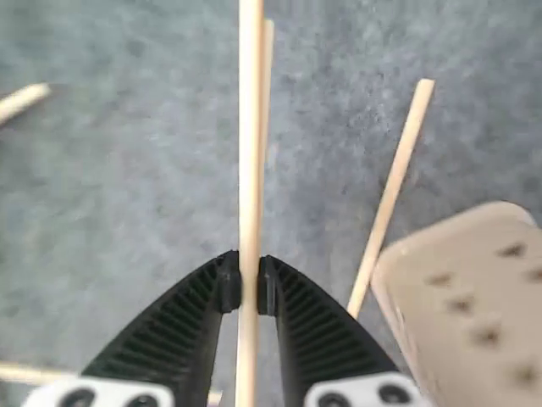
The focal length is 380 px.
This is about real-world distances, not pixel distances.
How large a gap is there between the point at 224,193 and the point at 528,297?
117mm

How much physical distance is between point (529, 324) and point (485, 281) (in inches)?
0.95

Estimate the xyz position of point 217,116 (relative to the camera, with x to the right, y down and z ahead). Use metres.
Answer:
(-0.021, -0.034, 0.155)

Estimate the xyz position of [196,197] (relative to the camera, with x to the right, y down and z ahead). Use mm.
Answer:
(-31, -1, 167)

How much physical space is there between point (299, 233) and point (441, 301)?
0.207 feet

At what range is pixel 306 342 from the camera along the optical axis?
92 mm

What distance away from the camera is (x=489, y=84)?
15.3 centimetres

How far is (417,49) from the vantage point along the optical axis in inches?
5.81

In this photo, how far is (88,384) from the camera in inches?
2.93

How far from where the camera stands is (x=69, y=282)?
18.1 centimetres

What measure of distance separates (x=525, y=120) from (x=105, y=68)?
0.170 metres

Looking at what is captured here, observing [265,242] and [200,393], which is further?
[265,242]

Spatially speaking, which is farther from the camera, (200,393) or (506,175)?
(506,175)

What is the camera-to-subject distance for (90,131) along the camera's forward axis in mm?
157

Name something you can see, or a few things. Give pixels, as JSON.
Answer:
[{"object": "chopstick", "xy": [251, 127]}]

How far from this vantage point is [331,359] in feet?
0.283

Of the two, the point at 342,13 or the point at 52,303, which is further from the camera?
the point at 52,303

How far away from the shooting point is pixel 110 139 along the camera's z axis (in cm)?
15.8
